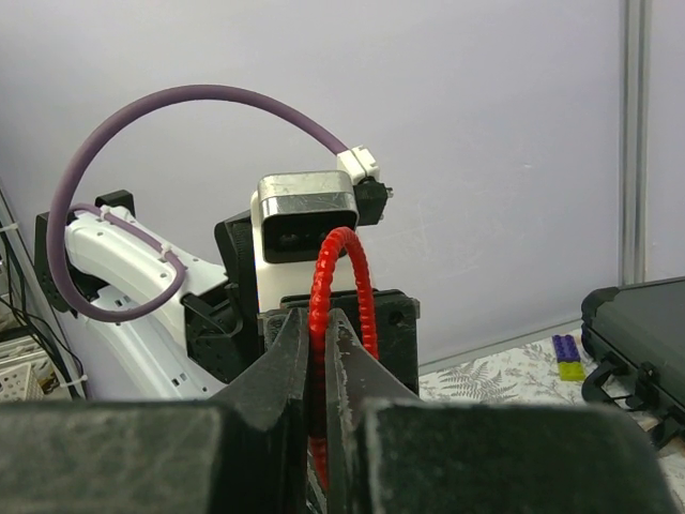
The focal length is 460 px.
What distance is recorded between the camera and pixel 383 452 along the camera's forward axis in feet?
0.106

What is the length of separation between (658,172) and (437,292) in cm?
42.3

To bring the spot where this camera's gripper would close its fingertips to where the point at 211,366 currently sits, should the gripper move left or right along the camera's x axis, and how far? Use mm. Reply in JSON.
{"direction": "left", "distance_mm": 91}

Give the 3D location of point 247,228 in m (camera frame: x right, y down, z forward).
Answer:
(-0.057, -0.017, 0.278)

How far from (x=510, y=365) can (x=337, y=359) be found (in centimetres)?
71.4

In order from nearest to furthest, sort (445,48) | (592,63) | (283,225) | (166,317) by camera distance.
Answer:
(283,225) → (166,317) → (445,48) → (592,63)

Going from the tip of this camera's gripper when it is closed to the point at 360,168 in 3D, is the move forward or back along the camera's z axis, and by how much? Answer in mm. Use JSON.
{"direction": "forward", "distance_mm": 73}

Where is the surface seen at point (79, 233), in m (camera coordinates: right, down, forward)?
(-0.241, -0.021, 0.412)

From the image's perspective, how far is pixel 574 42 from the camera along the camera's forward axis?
771mm

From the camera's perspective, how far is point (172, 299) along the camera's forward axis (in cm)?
36.4

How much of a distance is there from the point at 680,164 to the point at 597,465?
36.15 inches

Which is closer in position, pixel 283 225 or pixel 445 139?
pixel 283 225

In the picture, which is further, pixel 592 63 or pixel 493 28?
pixel 592 63

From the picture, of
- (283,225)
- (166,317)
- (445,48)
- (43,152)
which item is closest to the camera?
(283,225)

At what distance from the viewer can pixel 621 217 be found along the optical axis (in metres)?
0.884

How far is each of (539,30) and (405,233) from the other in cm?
38.7

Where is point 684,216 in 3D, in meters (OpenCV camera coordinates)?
(0.563, -0.066, 0.785)

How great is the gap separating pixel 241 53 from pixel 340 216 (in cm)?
56.9

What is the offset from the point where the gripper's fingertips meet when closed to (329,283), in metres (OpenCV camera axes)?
(0.004, -0.013, -0.019)

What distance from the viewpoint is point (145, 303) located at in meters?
0.394

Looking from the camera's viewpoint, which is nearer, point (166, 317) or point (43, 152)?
point (166, 317)

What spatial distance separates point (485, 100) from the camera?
76.7 cm

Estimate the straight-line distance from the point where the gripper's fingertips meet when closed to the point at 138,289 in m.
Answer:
0.297

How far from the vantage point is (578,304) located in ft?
3.032

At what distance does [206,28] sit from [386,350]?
61.4 cm

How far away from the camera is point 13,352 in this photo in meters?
1.122

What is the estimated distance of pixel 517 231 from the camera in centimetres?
84.9
